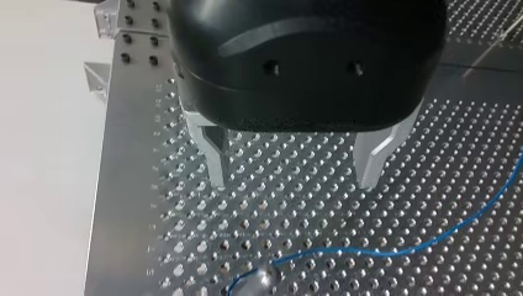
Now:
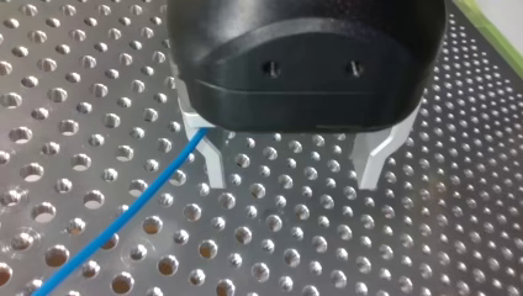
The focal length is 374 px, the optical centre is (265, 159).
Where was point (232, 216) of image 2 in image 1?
[476, 228]
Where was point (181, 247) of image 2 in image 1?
[454, 234]
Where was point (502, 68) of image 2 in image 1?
out of view
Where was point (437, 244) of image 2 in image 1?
out of view
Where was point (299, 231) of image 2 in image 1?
[507, 246]
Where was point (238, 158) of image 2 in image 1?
[479, 202]
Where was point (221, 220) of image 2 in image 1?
[471, 228]
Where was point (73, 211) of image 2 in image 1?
[414, 206]
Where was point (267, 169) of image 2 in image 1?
[493, 211]
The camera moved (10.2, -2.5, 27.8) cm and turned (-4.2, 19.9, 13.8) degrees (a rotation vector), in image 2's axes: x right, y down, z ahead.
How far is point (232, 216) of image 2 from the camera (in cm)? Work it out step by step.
Same point in image 1: (476, 228)
Lens distortion: small
Without the rotation = (476, 228) rotated by (4.2, -19.9, -13.8) degrees = (334, 162)
Shift in x = 334 - 232 = 102 px
Pixels from centre = 334 - 265 = 69 px
Depth = (focal length * move right - pixels from centre * move ahead) / shift = (374 * 10.2 - 69 * 27.8) / 102 = (3814.8 - 1918.2) / 102 = 1896.6 / 102 = 18.6 cm
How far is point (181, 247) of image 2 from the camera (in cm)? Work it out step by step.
Same point in image 1: (454, 234)
Lens distortion: small
Without the rotation = (454, 234) rotated by (4.2, -19.9, -13.8) degrees = (318, 172)
Shift in x = 318 - 181 = 137 px
Pixels from centre = 318 - 265 = 53 px
Depth = (focal length * move right - pixels from centre * move ahead) / shift = (374 * 10.2 - 53 * 27.8) / 137 = (3814.8 - 1473.4) / 137 = 2341.4 / 137 = 17.1 cm
